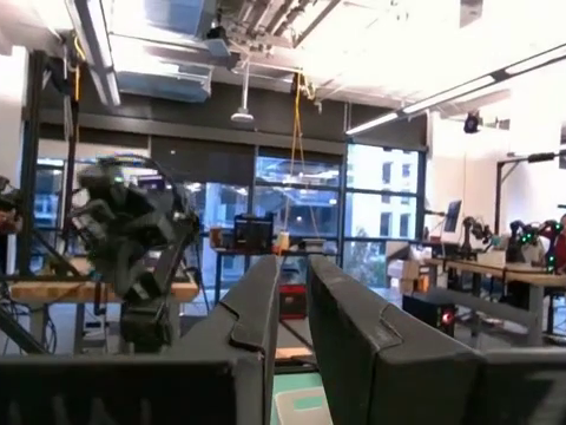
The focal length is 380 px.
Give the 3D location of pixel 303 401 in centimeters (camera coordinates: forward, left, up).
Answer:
(58.6, -3.1, -28.7)

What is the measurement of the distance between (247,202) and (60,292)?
12.346 feet

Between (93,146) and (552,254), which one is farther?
(93,146)

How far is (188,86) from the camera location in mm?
4668

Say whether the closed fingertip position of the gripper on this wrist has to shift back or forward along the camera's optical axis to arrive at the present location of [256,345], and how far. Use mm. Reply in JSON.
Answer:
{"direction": "back", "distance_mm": 48}

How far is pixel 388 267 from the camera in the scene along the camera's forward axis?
5804 mm

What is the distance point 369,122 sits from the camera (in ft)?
18.823

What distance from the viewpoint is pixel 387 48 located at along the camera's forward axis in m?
3.944

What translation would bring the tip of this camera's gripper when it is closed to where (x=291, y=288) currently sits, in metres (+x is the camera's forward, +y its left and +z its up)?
(4.346, -0.089, -0.855)

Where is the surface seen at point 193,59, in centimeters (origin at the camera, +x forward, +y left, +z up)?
(393.4, 92.4, 157.9)

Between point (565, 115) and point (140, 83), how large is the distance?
5096 millimetres

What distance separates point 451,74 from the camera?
14.337 feet

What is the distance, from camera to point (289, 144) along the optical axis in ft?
17.980

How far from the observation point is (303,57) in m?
4.261

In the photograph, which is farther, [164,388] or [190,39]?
[190,39]

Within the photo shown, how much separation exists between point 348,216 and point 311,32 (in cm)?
271.4

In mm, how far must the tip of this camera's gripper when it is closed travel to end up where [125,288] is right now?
484

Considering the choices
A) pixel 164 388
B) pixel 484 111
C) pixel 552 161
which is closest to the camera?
pixel 164 388

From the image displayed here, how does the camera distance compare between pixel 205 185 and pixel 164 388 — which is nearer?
pixel 164 388

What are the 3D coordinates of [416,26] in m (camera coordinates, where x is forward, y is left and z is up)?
(3.505, -1.198, 1.670)

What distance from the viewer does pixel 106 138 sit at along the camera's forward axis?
192.94 inches

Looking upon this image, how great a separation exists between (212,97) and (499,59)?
3.383 metres

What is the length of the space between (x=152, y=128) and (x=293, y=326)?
307.3 cm

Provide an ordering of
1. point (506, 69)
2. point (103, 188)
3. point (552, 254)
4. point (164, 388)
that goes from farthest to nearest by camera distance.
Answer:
point (506, 69), point (552, 254), point (103, 188), point (164, 388)

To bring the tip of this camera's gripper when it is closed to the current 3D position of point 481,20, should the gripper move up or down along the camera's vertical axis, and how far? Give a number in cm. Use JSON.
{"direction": "up", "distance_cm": 164.7}

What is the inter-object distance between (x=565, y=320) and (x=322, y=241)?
8.151 ft

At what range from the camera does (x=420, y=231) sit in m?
5.785
